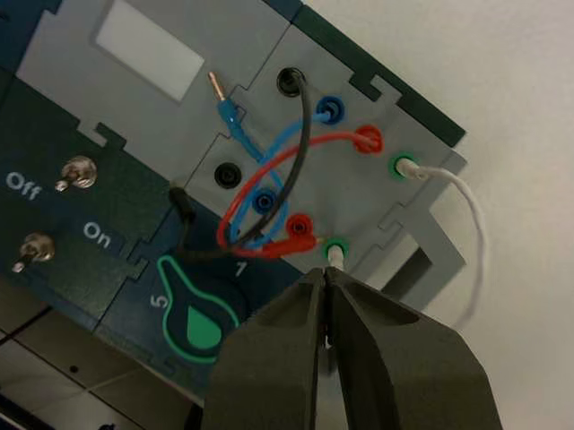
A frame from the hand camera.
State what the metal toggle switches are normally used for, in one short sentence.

They are normally used to turn something on or off.

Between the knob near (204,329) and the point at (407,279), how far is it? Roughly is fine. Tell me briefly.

Straight line: 0.12 metres.

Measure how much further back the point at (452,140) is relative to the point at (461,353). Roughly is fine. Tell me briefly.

My estimate is 0.11 metres.

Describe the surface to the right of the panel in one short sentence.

It is a plain, pale, off-white surface.

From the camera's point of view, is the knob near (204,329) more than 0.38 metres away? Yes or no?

No.

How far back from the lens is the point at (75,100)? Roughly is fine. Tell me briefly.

It's 0.20 metres away.

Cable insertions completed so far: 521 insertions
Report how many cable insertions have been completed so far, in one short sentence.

So far, 521 insertions have been completed.

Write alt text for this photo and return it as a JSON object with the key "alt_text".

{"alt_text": "A robot gripper over a grey and dark panel with colored sockets, plugged-in cables and toggle switches."}

